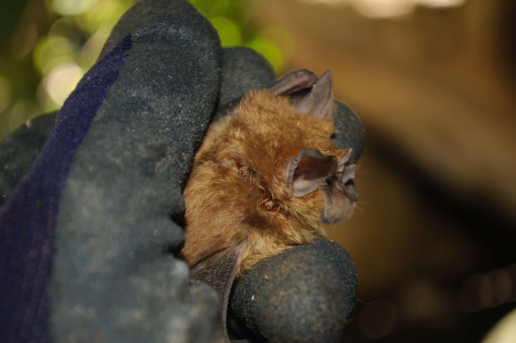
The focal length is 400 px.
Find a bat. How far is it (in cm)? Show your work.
Pixel: (265, 180)
Edges: (203, 279), (329, 73)
Apparent size = sqrt((329 - 203)**2 + (279 - 73)**2) = 241 px
Physical size ~ 4.6 cm
Distance = focal length * physical size / apparent size = 400 * 4.6 / 241 = 7.6 cm
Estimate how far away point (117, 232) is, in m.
0.054
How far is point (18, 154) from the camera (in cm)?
7.5
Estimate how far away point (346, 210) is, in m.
0.088
